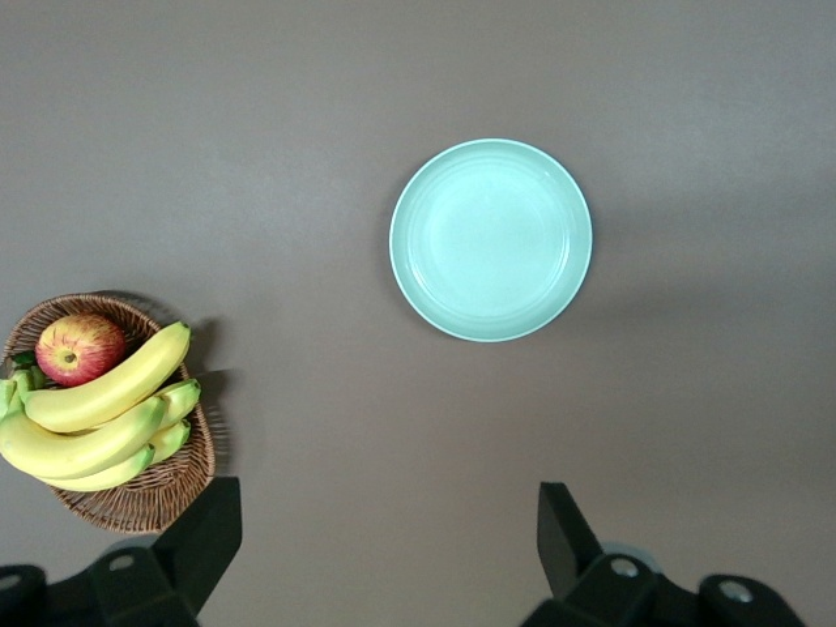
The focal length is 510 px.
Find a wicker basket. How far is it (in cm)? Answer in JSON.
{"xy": [146, 503], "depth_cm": 58.2}
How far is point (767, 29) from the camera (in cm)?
47.4
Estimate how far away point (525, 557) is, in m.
0.597
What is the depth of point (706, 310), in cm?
52.9
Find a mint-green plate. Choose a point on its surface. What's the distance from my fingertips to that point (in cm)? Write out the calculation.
Where the fingertips would meet: pixel (390, 510), depth ≈ 16.4 cm
Mint-green plate: pixel (491, 229), depth ≈ 51.3 cm
Ahead = object depth − fingertip depth = 51.3 − 16.4 = 34.9 cm
Right of the fingertips ≈ 8.1 cm
Down from the fingertips ≈ -15.3 cm
Distance = √(ahead² + right² + down²) = √(34.9² + 8.1² + (-15.3)²) = 39.0 cm
